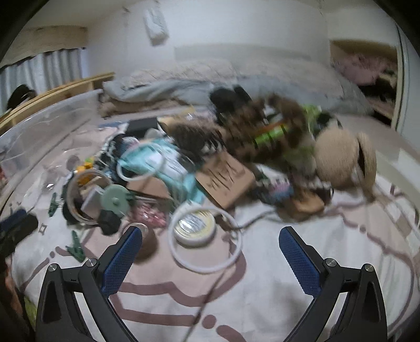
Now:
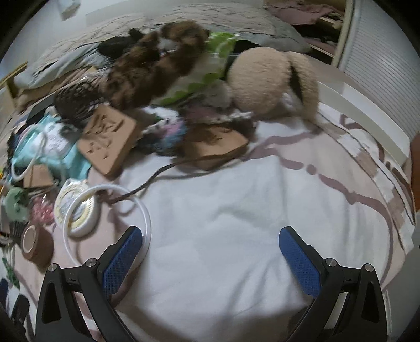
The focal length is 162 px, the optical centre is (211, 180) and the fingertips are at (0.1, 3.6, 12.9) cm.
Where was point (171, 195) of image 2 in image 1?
[273, 233]
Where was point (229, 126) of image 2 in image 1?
[313, 191]
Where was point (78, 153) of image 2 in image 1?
[196, 182]
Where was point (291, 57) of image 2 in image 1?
[360, 140]
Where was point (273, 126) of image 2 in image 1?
[342, 194]
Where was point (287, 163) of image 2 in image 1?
[347, 222]
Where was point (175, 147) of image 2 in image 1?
[281, 201]
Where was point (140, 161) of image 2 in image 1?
[249, 203]
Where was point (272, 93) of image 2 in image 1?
[344, 169]
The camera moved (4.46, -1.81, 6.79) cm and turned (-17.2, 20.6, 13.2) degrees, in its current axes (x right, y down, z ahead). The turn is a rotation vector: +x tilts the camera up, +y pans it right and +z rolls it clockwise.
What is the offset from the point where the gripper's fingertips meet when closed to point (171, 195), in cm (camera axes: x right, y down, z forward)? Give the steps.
Same point in image 1: (273, 233)
Lens distortion: too large to triangulate
Estimated depth ≈ 13.1 cm
Right of the camera = (x - centre x) * depth / focal length = (171 - 211) * 13.1 / 162 = -3.2 cm
Down from the camera = (y - centre y) * depth / focal length = (195 - 180) * 13.1 / 162 = 1.2 cm
Offset = (right, down, depth) - fingertips = (-3.2, 1.2, 13.1) - (0.1, 3.6, 12.9) = (-3.3, -2.4, 0.2) cm
Between the fingers? no
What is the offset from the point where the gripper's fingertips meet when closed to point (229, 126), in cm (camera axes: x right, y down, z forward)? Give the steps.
Same point in image 1: (313, 191)
Lens distortion: too large to triangulate
Estimated depth ≈ 17.4 cm
Right of the camera ≈ 2.0 cm
Down from the camera ≈ -6.0 cm
Offset = (right, down, depth) - fingertips = (2.0, -6.0, 17.4) - (0.1, 3.6, 12.9) = (1.9, -9.6, 4.5) cm
Between the fingers? no
